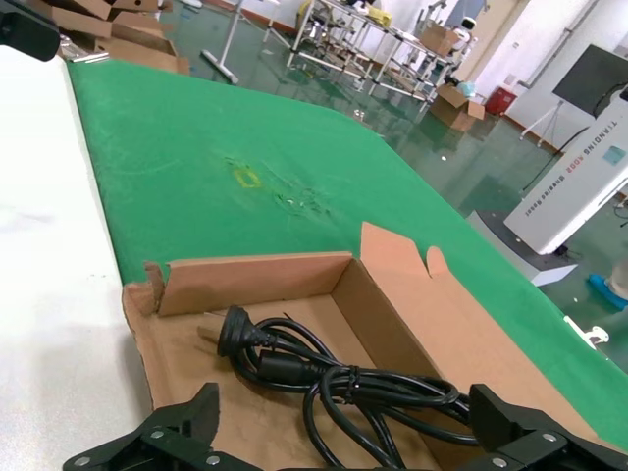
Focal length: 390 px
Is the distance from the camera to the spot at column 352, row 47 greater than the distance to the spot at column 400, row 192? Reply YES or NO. YES
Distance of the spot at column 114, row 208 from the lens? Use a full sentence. By my estimate, the spot at column 114, row 208 is 35.3 cm from the camera.
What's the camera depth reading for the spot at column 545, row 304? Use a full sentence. Looking through the camera, the spot at column 545, row 304 is about 57.6 cm away.
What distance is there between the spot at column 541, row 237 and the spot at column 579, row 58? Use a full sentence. From the spot at column 541, row 237 to the spot at column 579, row 58 it is 500.8 cm.
